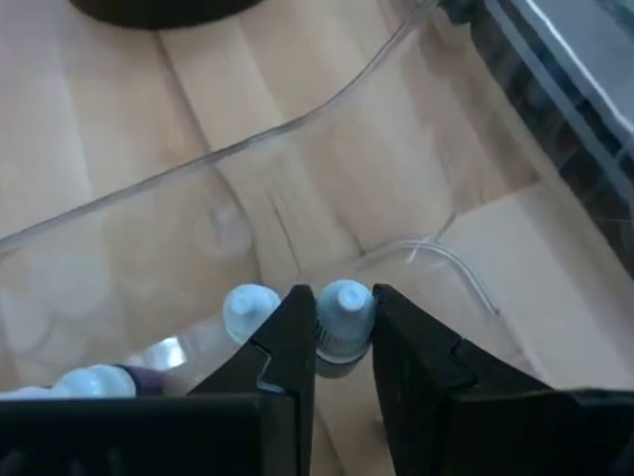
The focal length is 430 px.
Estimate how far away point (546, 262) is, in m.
0.164
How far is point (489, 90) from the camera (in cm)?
19.3
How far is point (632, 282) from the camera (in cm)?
16.0
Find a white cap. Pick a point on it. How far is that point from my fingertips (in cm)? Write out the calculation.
Where the fingertips would meet: pixel (351, 308), depth ≈ 10.9 cm
White cap: pixel (345, 302), depth ≈ 9.4 cm
Forward = object depth − fingertip depth = 9.4 − 10.9 = -1.5 cm
Right of the fingertips ≈ -0.3 cm
Down from the fingertips ≈ -0.4 cm
Distance = √(forward² + right² + down²) = √((-1.5)² + (-0.3)² + (-0.4)²) = 1.6 cm
